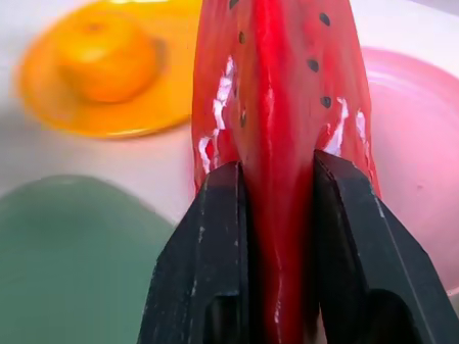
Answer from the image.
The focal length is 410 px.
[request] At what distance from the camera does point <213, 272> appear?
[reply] approx. 6.1 centimetres
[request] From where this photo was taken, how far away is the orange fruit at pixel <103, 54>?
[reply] approx. 28.3 centimetres
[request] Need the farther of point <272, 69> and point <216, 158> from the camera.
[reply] point <216, 158>
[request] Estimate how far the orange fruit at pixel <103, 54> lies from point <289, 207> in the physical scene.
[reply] approx. 24.9 centimetres
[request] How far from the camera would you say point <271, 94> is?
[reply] approx. 7.6 centimetres
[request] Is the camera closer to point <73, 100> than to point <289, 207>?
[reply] nope
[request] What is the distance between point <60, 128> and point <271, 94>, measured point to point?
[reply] approx. 24.9 centimetres
